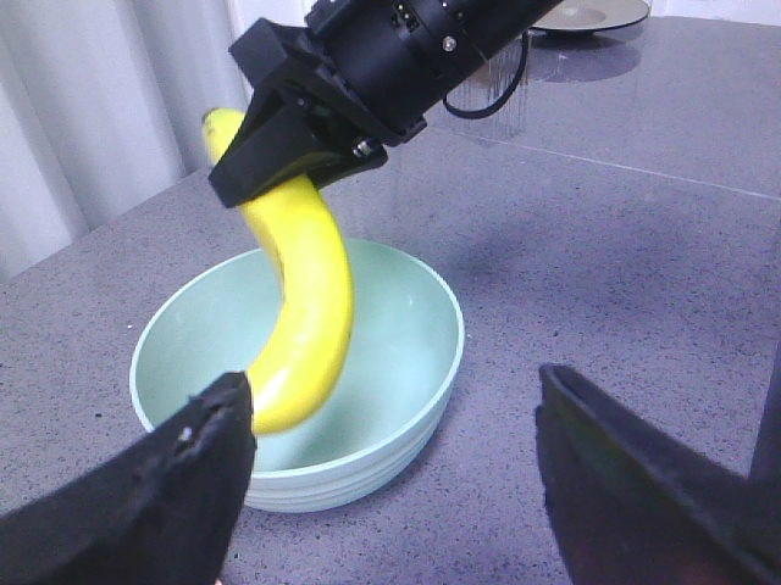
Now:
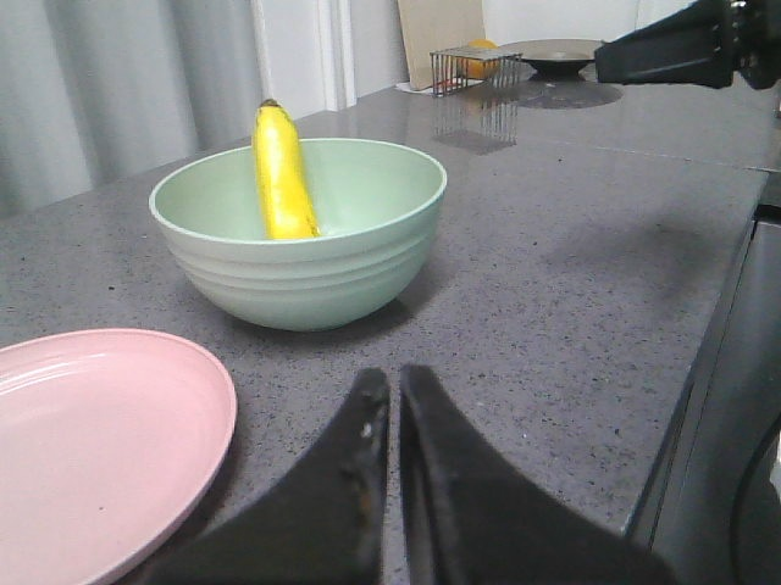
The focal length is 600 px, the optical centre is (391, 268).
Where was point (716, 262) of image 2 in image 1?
[755, 365]
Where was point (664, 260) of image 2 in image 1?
[698, 362]
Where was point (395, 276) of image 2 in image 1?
[409, 457]
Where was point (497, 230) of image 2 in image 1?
[513, 311]
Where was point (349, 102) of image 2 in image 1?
hidden
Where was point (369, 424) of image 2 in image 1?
on the gripper
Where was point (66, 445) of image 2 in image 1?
out of view
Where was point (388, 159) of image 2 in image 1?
[394, 265]
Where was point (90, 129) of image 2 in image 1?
[59, 172]
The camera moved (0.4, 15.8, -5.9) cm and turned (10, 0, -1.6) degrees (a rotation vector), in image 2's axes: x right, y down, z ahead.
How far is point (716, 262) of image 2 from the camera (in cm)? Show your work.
In image 1: (755, 365)
Lens distortion: small
Without the rotation = (755, 365) rotated by (-10, 0, 1.6) degrees = (768, 488)
Parallax in y = 488 − 262 = 226 px
Pixels from centre = 488 − 268 = 220 px
Depth = (focal length × move down − pixels from centre × move ahead) / parallax = (600 × 15.8 − 220 × (-5.9)) / 226 = (9480 − (-1298)) / 226 = 10778 / 226 = 47.7 cm
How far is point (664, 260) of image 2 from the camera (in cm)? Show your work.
In image 1: (698, 362)
Lens distortion: small
Without the rotation = (698, 362) rotated by (-10, 0, 1.6) degrees = (708, 483)
Parallax in y = 483 − 260 = 223 px
Pixels from centre = 483 − 268 = 215 px
Depth = (focal length × move down − pixels from centre × move ahead) / parallax = (600 × 15.8 − 215 × (-5.9)) / 223 = (9480 − (-1268.5)) / 223 = 10748.5 / 223 = 48.2 cm
